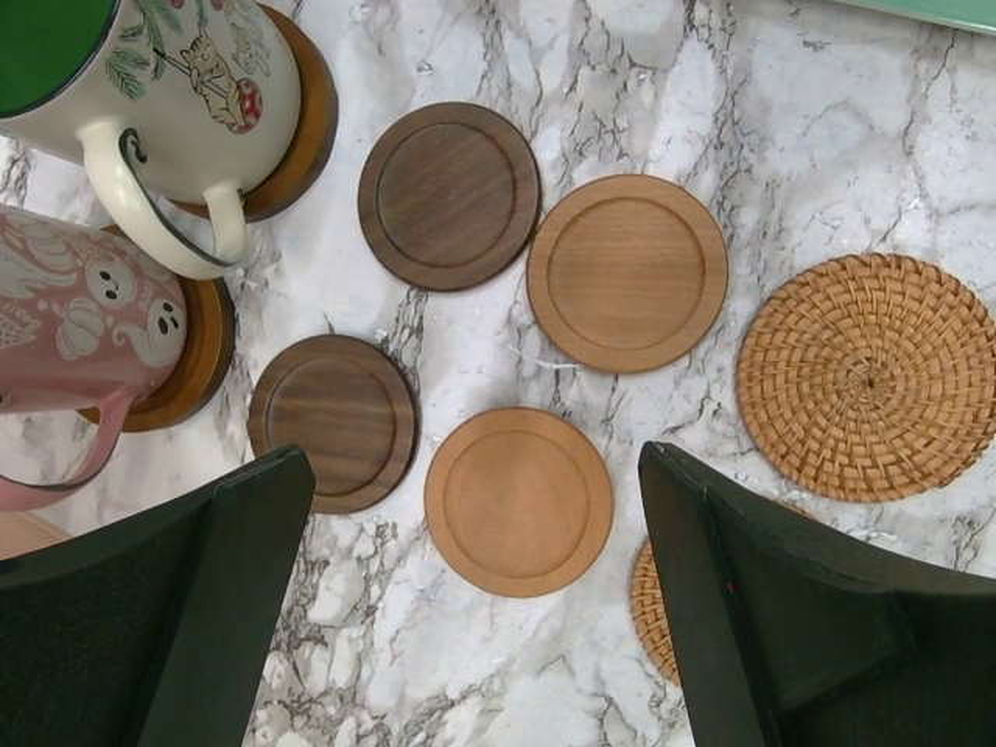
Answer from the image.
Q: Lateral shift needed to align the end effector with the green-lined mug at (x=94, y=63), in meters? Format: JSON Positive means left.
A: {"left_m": 0.122}
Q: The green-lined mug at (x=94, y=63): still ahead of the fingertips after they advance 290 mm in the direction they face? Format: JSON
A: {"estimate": false}
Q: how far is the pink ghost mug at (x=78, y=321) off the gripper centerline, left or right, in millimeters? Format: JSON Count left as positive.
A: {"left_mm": 162}
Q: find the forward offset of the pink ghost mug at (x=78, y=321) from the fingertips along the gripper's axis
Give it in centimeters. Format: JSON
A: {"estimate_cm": 9.3}
